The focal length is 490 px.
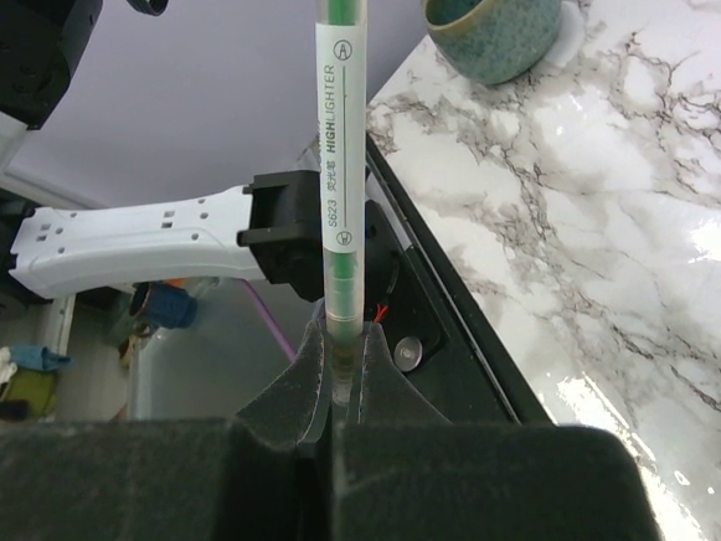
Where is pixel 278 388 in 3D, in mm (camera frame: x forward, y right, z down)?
(94, -16, 23)

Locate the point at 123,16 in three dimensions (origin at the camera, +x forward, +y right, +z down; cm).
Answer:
(51.6, -25.1, -26.8)

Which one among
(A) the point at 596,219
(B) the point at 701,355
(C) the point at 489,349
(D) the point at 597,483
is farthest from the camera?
(C) the point at 489,349

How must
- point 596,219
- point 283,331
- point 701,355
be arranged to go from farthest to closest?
1. point 283,331
2. point 596,219
3. point 701,355

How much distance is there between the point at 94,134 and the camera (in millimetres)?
590

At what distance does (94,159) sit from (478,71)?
474 mm

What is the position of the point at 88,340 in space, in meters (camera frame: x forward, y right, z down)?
(2.565, -1.425, 0.368)

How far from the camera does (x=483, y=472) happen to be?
0.102ft

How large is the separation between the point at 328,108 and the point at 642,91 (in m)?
0.332

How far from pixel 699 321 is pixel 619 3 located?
27.1 centimetres

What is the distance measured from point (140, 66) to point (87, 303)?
8.136ft

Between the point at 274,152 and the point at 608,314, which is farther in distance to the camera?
the point at 274,152

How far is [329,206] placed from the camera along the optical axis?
0.112 metres

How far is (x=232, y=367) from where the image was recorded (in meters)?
0.615

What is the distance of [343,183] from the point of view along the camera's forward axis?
109 millimetres

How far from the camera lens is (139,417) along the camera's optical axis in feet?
2.498

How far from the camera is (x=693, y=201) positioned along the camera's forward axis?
29.0 cm

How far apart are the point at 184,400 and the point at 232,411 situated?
0.136 meters

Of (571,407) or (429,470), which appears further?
(571,407)

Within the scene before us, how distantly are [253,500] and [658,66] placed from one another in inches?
15.87

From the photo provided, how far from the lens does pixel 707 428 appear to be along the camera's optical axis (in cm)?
24.6

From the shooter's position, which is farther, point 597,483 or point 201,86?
point 201,86

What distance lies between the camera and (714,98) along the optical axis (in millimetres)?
303
